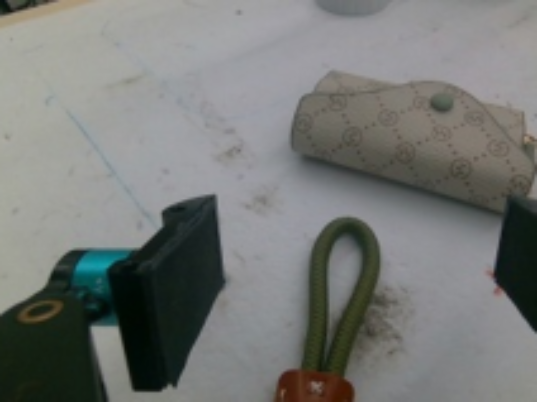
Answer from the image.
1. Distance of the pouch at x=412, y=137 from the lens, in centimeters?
Roughly 17.2 centimetres.
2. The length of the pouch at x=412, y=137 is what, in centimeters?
Approximately 10.6 centimetres.
